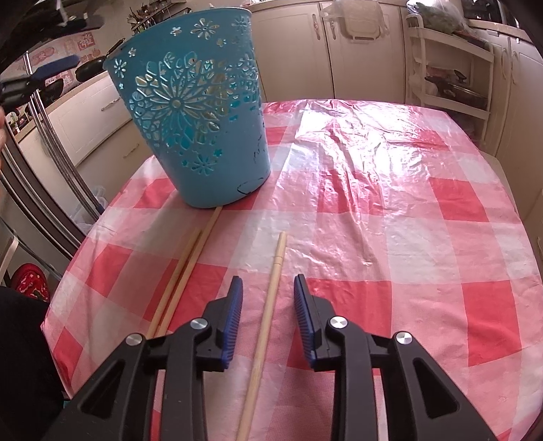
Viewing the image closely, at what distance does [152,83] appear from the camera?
0.104 metres

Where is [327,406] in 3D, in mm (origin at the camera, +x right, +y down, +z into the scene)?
(28, 92, 76)

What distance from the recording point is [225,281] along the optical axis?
142mm

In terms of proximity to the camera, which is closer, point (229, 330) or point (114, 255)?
point (229, 330)

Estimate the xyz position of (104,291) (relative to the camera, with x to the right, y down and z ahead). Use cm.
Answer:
(-15.8, 6.5, 15.3)

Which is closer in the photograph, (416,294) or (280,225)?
(416,294)

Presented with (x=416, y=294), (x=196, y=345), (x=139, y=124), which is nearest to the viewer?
(x=196, y=345)

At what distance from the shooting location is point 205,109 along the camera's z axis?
0.130 m

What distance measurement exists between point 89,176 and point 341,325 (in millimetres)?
1243

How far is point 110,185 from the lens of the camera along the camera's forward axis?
0.959 meters

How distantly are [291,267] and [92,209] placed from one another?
672 mm

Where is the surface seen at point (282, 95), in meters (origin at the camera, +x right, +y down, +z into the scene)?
(0.059, -0.673, 1.022)

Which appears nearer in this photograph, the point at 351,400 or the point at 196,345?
the point at 351,400

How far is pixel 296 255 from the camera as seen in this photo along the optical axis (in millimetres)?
146

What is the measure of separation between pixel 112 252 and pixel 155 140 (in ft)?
0.440

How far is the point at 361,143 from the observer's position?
0.225 m

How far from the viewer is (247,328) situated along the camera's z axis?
0.116m

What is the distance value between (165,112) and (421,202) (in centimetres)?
21.0

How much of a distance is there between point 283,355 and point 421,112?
0.392 meters

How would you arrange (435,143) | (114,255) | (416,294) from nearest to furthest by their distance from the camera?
(416,294) < (114,255) < (435,143)

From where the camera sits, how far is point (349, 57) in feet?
2.462

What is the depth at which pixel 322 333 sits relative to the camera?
73 millimetres

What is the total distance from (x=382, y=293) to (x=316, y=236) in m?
0.063
